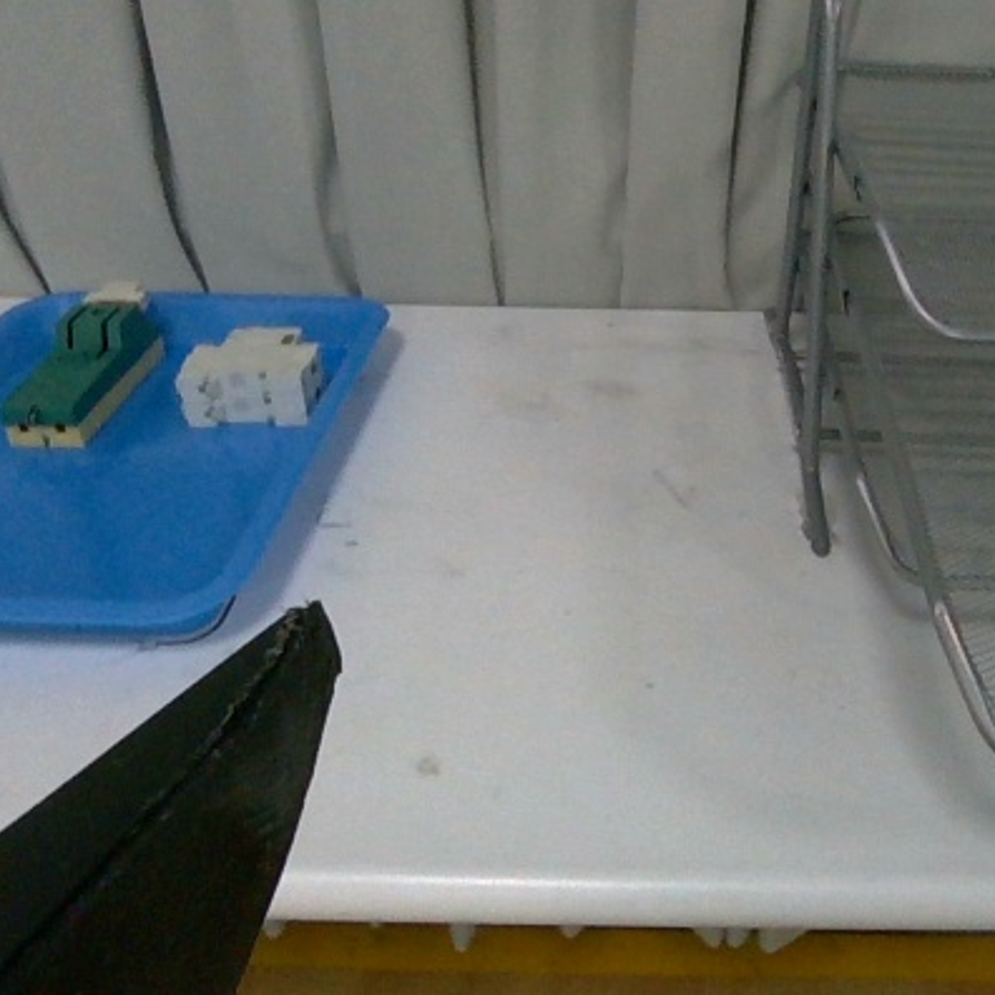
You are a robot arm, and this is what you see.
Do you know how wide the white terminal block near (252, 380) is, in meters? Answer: About 0.085 m
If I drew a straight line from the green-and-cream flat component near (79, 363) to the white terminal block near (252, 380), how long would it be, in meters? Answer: About 0.131 m
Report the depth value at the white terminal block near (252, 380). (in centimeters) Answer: About 60.5 cm
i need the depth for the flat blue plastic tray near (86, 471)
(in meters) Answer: About 0.569 m
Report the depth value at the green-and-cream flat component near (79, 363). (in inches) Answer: About 25.2 in
